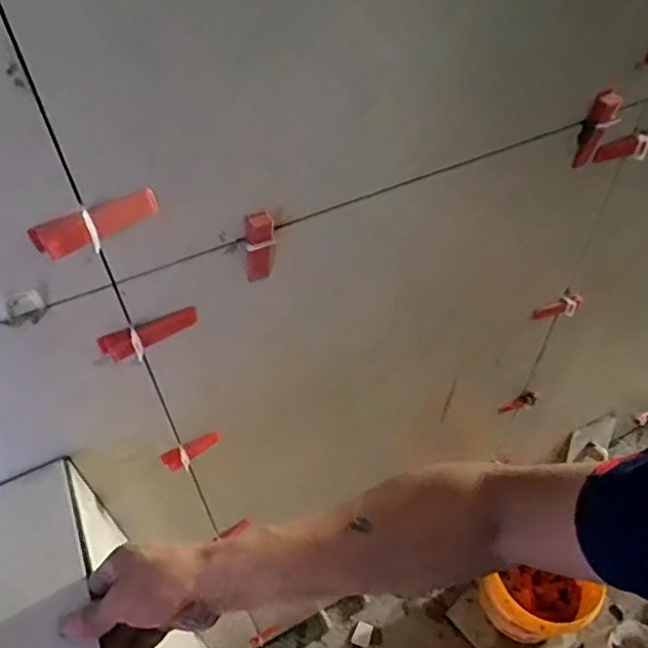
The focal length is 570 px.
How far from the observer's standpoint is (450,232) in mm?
764

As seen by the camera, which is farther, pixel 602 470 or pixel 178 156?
pixel 178 156

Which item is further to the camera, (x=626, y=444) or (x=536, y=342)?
(x=626, y=444)

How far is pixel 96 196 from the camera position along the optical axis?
1.337ft

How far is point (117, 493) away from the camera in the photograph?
2.180 feet

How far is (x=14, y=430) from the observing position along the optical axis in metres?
0.558

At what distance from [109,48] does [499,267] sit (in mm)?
623

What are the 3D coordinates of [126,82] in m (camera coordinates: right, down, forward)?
(-0.126, -0.155, 0.367)

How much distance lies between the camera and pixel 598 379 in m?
1.843

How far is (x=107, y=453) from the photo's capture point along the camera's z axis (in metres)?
0.607

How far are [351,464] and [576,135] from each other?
0.598 m

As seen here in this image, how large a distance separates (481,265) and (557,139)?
226 mm

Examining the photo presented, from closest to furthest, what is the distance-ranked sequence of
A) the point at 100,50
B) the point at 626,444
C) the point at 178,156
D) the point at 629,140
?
the point at 100,50, the point at 178,156, the point at 629,140, the point at 626,444

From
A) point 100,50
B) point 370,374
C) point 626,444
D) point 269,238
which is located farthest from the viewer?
point 626,444

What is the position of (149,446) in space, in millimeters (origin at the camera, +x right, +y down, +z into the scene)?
(-193, 135, 634)

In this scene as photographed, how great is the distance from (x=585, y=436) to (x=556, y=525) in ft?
4.055

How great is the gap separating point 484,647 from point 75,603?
4.076 feet

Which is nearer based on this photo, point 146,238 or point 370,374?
point 146,238

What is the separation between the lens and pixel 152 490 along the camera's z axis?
2.282 ft

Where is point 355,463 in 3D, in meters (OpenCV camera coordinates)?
(0.052, 0.234, 0.961)

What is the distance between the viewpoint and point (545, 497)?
1.326ft

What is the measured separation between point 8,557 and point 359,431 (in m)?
0.543

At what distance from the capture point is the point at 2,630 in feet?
1.488
